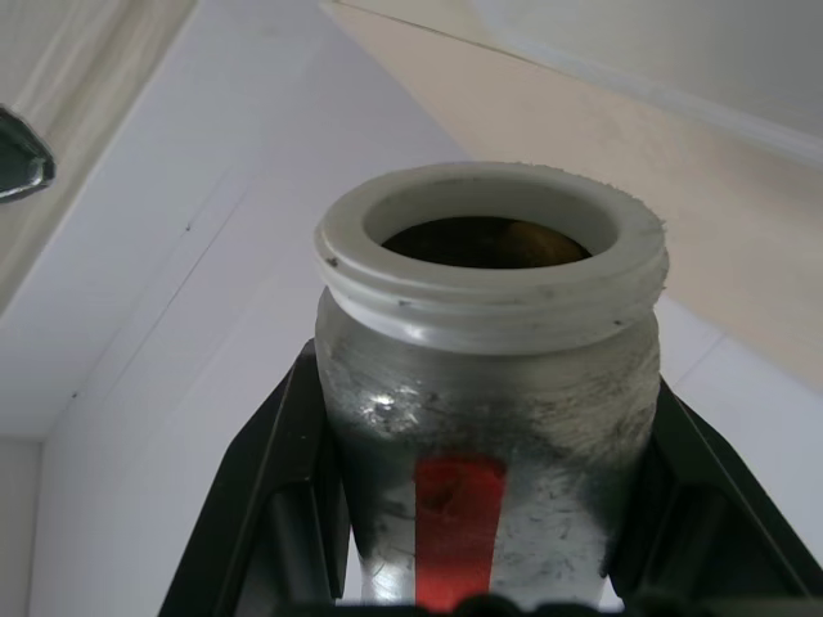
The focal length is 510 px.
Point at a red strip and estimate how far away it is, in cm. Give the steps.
Pixel: (461, 568)
Endpoints: (416, 533), (495, 533)
Span in pixels = 495 − 416 = 79 px
Physical span ≈ 1.0 cm
Distance from the camera = focal length × physical span / span in pixels = 510 × 1.0 / 79 = 6.5 cm
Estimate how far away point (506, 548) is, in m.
0.063
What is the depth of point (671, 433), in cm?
6.6
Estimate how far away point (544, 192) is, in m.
0.065
